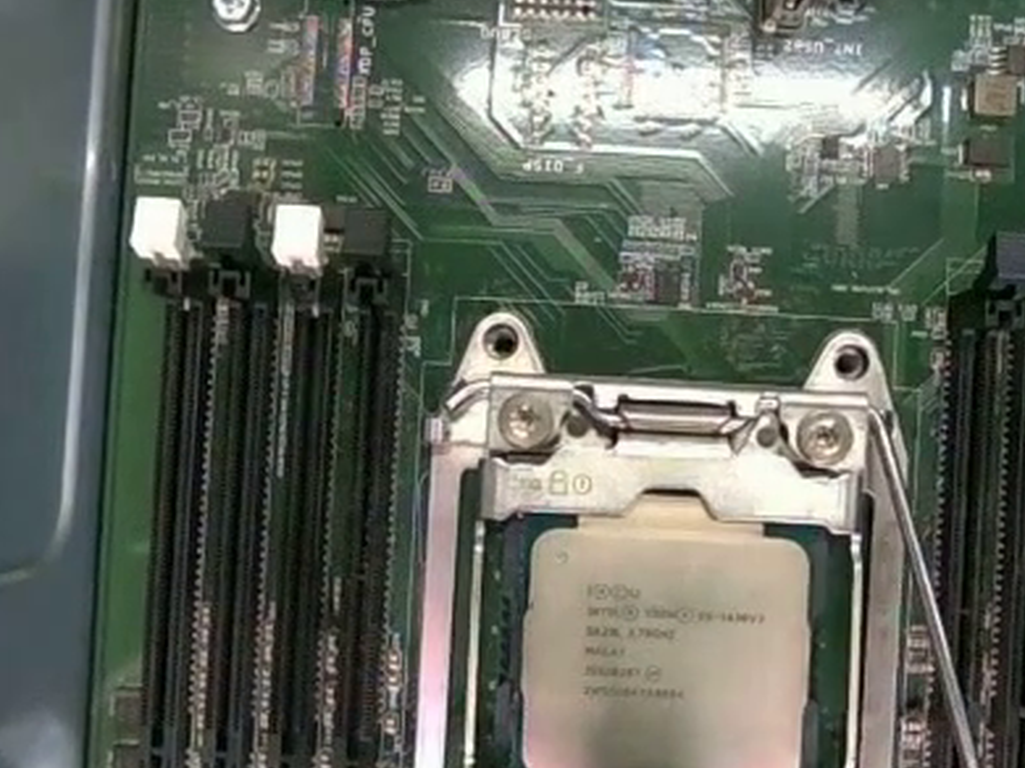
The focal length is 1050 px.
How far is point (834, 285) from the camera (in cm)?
16.9
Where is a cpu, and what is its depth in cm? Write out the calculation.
Position in the image: (671, 648)
Opposite edges: (520, 647), (812, 661)
Span in pixels = √((812 - 520)² + (661 - 647)²) = 292 px
Physical span ≈ 4.5 cm
Depth = focal length × physical span / span in pixels = 1050 × 4.5 / 292 = 16.2 cm
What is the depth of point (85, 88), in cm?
16.1
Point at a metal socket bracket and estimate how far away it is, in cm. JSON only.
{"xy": [484, 656], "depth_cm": 16.5}
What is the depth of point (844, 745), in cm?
16.1
